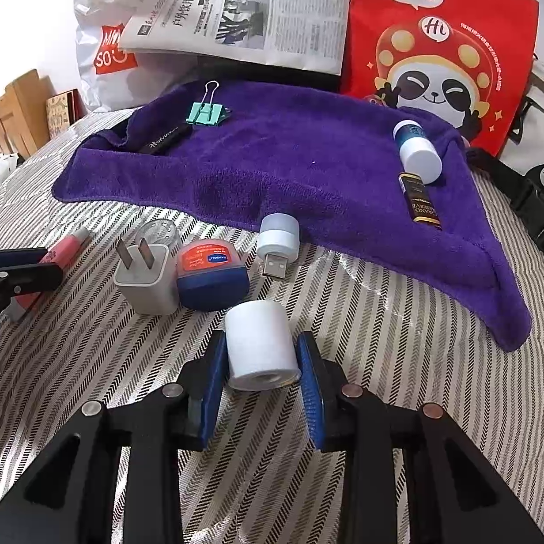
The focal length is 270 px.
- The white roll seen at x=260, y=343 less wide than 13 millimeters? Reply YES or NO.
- NO
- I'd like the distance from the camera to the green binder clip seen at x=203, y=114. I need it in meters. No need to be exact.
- Somewhere near 0.26 meters.
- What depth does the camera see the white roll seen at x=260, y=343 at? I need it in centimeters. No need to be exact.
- About 10 centimeters.
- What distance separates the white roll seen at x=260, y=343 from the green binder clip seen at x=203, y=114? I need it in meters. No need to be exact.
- Best guess: 0.27 meters.
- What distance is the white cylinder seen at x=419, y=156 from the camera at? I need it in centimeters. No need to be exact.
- It's about 19 centimeters away.
